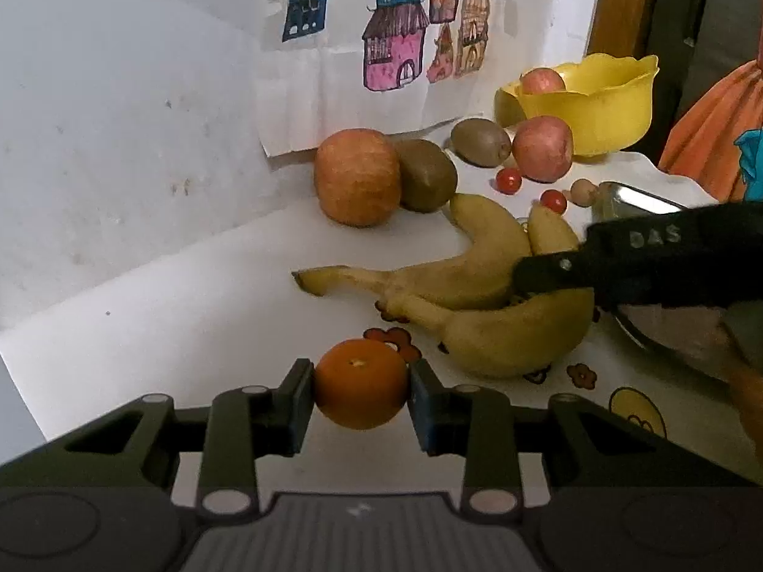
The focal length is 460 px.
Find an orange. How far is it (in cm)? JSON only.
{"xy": [361, 382], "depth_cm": 12.7}
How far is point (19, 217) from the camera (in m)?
0.172
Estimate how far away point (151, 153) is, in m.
0.222
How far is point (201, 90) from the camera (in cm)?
23.0
